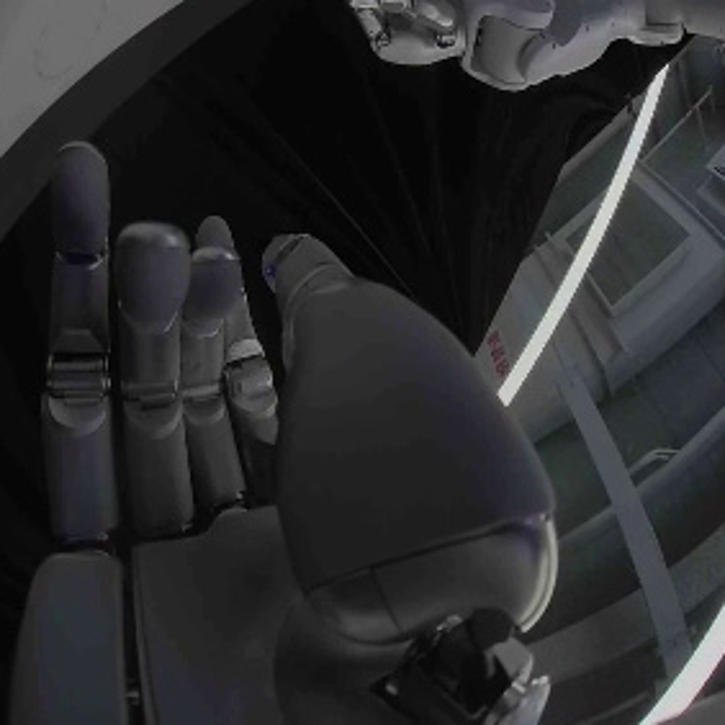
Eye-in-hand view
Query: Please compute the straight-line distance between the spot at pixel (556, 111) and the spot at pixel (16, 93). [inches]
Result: approximately 64.6 inches
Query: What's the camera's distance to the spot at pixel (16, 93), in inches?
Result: approximately 4.3 inches
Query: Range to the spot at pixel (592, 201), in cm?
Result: approximately 250.0 centimetres
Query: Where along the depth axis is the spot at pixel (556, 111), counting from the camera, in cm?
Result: approximately 118.5 centimetres
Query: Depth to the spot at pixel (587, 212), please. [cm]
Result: approximately 250.6 centimetres
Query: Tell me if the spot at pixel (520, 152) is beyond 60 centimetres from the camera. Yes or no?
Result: yes
